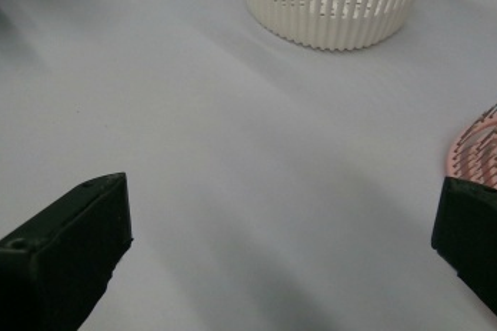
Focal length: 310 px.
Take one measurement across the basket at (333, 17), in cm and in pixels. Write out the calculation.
Real span ≈ 11.7 cm
Edges: (257, 19), (404, 19)
Span in the image = 404 - 257 = 147 px
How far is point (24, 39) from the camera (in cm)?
29.2
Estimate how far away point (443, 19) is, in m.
0.264
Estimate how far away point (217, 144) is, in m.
0.207
